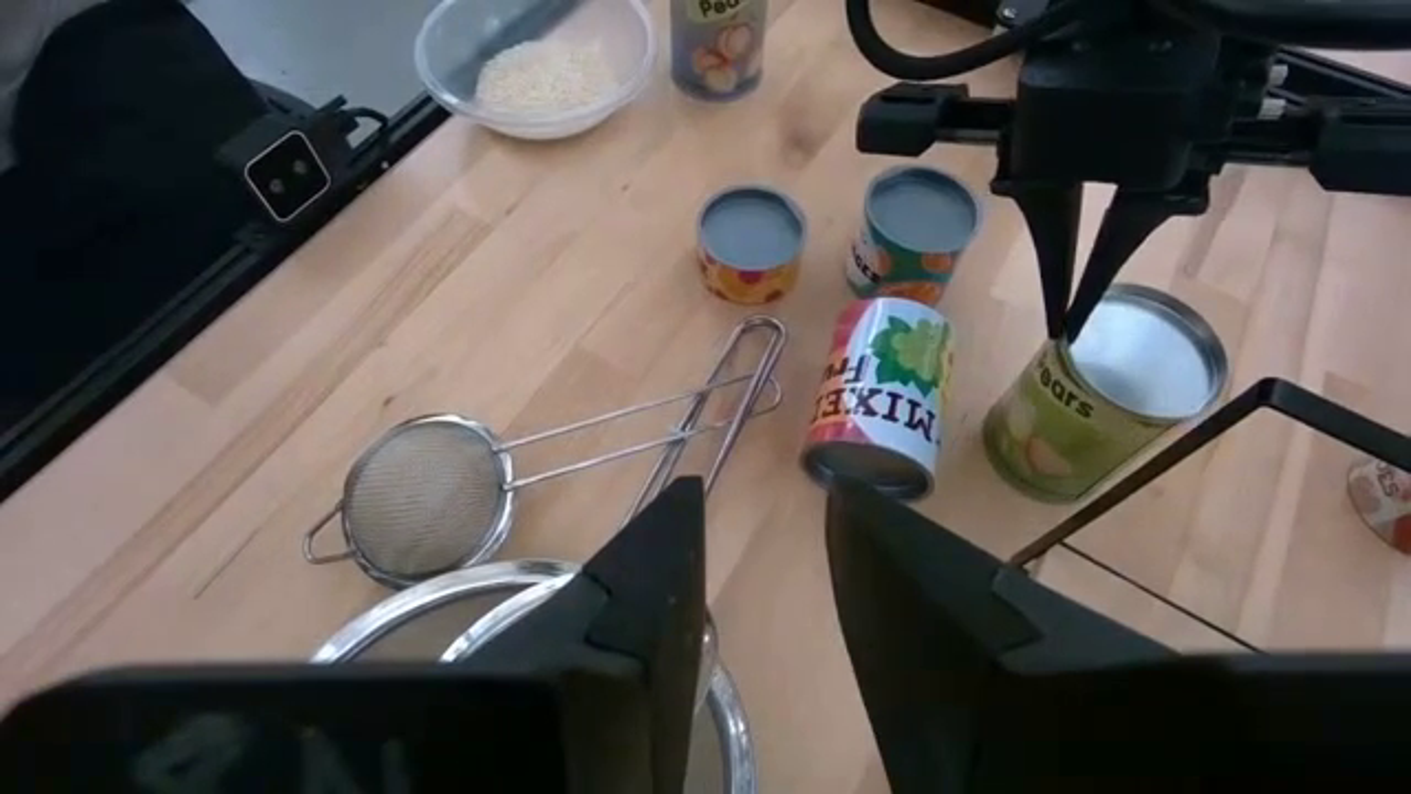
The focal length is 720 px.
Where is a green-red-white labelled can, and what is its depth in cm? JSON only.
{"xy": [918, 230], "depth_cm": 38.4}
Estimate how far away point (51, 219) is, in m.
0.490
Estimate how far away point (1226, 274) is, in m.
0.446
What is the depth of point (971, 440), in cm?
38.6
